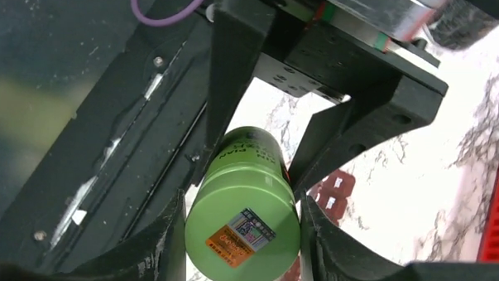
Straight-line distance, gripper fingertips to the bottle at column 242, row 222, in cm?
About 2.0 cm.

